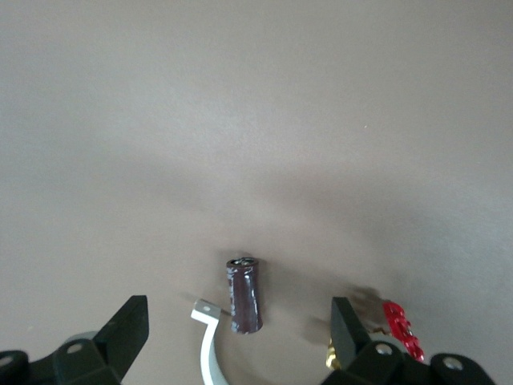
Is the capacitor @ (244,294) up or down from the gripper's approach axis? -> Move the gripper down.
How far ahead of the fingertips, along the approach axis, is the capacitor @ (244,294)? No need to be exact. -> 10 cm in the pointing direction.
